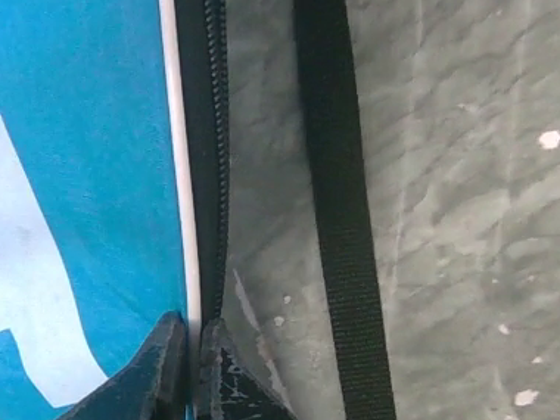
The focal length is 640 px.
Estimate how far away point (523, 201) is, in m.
0.219
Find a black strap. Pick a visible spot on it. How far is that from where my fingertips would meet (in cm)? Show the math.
Where the fingertips would meet: at (199, 326), depth: about 14.9 cm
Black strap: at (320, 12), depth: about 20.9 cm
Ahead = object depth - fingertip depth = 20.9 - 14.9 = 6.0 cm
Right of the fingertips: about 3.7 cm
Down from the fingertips: about -9.6 cm
Total distance = sqrt(ahead^2 + right^2 + down^2) = sqrt(6.0^2 + 3.7^2 + (-9.6)^2) = 11.9 cm
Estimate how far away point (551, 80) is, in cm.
20.9
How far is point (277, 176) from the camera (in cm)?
22.2
